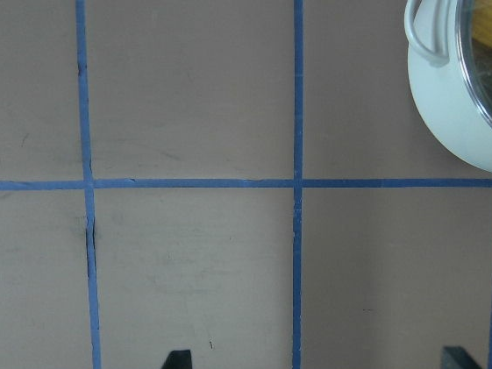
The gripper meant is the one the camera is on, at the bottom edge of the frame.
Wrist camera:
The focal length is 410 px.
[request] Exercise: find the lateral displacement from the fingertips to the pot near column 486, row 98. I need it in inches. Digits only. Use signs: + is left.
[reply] -6.1
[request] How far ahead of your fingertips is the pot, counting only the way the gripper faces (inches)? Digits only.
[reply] 7.3
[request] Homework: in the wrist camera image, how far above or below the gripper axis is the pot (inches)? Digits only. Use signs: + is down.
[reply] -5.2
